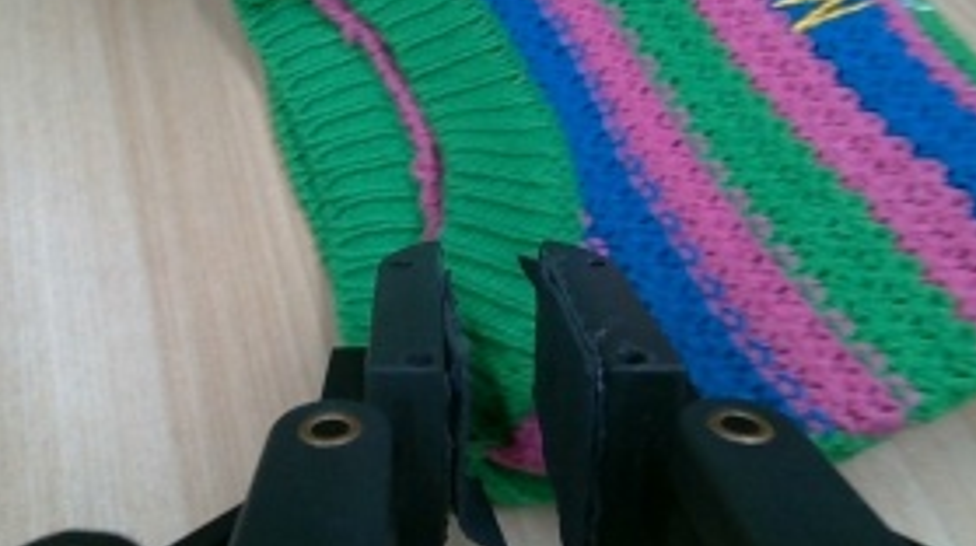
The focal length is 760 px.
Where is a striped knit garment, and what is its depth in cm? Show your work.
Location: (603, 50)
Edge pixels: (316, 232), (947, 25)
Span in pixels = sqrt((947 - 316)**2 + (232 - 25)**2) = 664 px
Actual span ~ 11.7 cm
Distance from the camera = focal length * actual span / span in pixels = 760 * 11.7 / 664 = 13.4 cm
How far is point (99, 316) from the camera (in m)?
0.13
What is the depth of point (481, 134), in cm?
12.8
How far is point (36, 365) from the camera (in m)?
0.12
